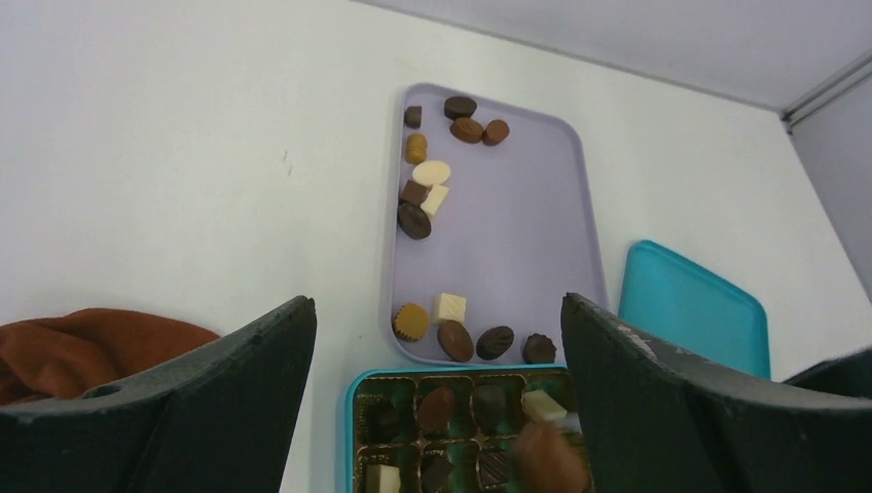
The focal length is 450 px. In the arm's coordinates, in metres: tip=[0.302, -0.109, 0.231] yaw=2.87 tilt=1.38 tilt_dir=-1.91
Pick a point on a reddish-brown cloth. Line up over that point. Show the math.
Reddish-brown cloth: at (68, 353)
Going straight down, the gripper lands at: (358, 392)
Gap right in the picture ≈ -0.174 m
Gap up in the picture ≈ 0.016 m
Picture right, in the arm's axes = (cos(yaw), sin(yaw)) = (cos(2.87), sin(2.87)) = (-0.963, 0.268)
Picture up, in the arm's axes = (-sin(yaw), cos(yaw)) = (-0.268, -0.963)
Move = gap right × picture right + gap up × picture up = -0.174 × (-0.963, 0.268) + 0.016 × (-0.268, -0.963) = (0.163, -0.062) m
Target = tip + move = (0.302, -0.109) + (0.163, -0.062) = (0.465, -0.171) m
Distance to move = √(0.163² + (-0.062)²) = 0.174 m
Lined up already (within 0.02 m)? 0.174 ≥ 0.02, so no
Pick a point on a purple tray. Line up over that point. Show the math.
Purple tray: at (507, 254)
Going straight down, the gripper lands at: (358, 392)
Gap right in the picture ≈ 0.141 m
Gap up in the picture ≈ 0.145 m
Picture right, in the arm's axes = (cos(yaw), sin(yaw)) = (cos(2.87), sin(2.87)) = (-0.963, 0.268)
Picture up, in the arm's axes = (-sin(yaw), cos(yaw)) = (-0.268, -0.963)
Move = gap right × picture right + gap up × picture up = 0.141 × (-0.963, 0.268) + 0.145 × (-0.268, -0.963) = (-0.175, -0.102) m
Target = tip + move = (0.302, -0.109) + (-0.175, -0.102) = (0.127, -0.211) m
Distance to move = √((-0.175)² + (-0.102)²) = 0.203 m
Lined up already (within 0.02 m)? 0.203 ≥ 0.02, so no
